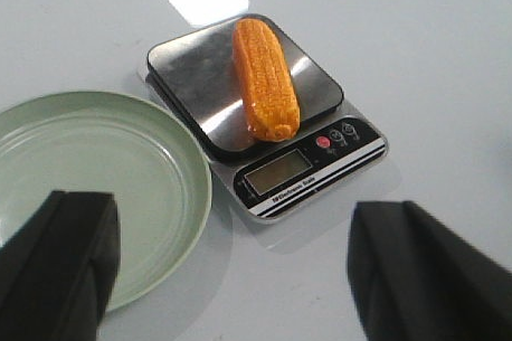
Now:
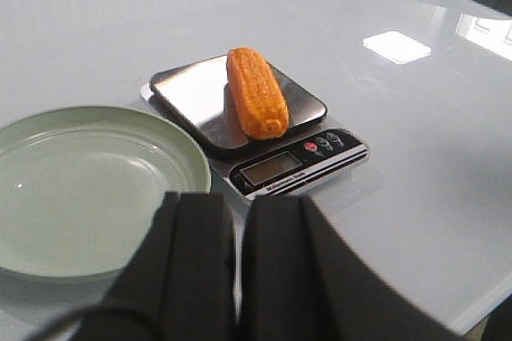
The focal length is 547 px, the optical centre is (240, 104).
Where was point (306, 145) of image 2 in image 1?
[318, 141]
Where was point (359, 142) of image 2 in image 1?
[377, 135]
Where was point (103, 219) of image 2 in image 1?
hidden
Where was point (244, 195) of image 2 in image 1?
[248, 208]
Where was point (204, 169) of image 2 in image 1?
[205, 178]
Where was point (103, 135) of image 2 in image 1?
[96, 124]
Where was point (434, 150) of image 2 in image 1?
[458, 136]
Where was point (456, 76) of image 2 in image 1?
[489, 35]
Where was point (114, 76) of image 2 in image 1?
[109, 39]
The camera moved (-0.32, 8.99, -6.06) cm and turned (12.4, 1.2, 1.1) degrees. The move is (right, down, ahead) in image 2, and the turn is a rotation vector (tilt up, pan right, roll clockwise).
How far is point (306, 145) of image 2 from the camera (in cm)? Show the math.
Match in image 1: (318, 141)
Lens distortion: small
Corrected for the turn = (318, 141) rotated by (-12.4, -1.2, -1.1) degrees = (311, 262)
Disparity in y = 262 - 145 = 117 px
Pixels from centre = 262 - 104 = 158 px
Depth = (focal length · move down - pixels from centre · move ahead) / disparity = (547 · 8.99 - 158 · (-6.06)) / 117 = (4917.53 - (-957.48)) / 117 = 5875.01 / 117 = 50.2 cm
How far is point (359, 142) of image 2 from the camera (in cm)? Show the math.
Match in image 1: (377, 135)
Lens distortion: small
Corrected for the turn = (377, 135) rotated by (-12.4, -1.2, -1.1) degrees = (371, 254)
Disparity in y = 254 - 142 = 112 px
Pixels from centre = 254 - 104 = 150 px
Depth = (focal length · move down - pixels from centre · move ahead) / disparity = (547 · 8.99 - 150 · (-6.06)) / 112 = (4917.53 - (-909)) / 112 = 5826.53 / 112 = 52.0 cm
